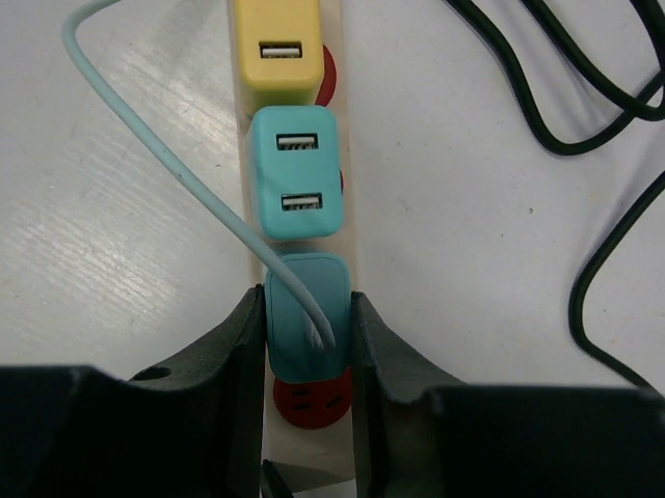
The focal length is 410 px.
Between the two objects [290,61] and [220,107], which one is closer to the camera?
[290,61]

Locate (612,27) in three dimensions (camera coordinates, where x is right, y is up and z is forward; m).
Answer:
(0.153, 0.122, 0.219)

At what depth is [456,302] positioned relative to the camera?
0.215 metres

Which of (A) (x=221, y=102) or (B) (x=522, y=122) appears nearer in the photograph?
(A) (x=221, y=102)

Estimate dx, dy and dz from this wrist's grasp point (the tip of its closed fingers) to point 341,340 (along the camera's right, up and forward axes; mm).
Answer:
(9, -12, -12)

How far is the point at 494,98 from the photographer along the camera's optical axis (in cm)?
20.8

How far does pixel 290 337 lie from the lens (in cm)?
13.2

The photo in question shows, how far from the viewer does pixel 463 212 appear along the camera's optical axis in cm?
21.1

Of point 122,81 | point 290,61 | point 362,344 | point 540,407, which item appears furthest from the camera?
point 122,81

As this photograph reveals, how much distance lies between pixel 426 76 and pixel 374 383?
173 millimetres

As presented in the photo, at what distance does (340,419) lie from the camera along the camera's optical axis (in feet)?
0.590

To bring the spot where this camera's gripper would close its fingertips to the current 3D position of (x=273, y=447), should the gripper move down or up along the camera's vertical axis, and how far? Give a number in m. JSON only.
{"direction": "down", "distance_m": 0.067}

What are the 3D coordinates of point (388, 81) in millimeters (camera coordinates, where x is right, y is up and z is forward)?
(28, 82, 196)

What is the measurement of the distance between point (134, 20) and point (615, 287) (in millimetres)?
285

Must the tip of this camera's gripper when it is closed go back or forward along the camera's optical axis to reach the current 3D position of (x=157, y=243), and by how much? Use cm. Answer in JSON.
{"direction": "forward", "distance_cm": 3.1}

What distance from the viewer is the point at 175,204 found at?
7.12 inches

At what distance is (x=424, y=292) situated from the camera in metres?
0.210

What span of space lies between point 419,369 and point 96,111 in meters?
0.170

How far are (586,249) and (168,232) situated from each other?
0.223 meters

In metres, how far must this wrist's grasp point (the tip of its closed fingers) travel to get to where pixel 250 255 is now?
0.052

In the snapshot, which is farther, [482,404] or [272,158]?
[272,158]

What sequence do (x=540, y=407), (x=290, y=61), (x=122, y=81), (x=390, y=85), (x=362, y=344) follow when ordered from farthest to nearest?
1. (x=390, y=85)
2. (x=122, y=81)
3. (x=290, y=61)
4. (x=362, y=344)
5. (x=540, y=407)

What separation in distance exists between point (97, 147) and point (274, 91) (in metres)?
0.100

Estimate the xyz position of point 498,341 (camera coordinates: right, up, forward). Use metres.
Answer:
(0.092, -0.050, 0.223)

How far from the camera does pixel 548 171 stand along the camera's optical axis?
0.718ft

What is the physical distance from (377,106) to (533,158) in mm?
91

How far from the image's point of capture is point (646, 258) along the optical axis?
239mm
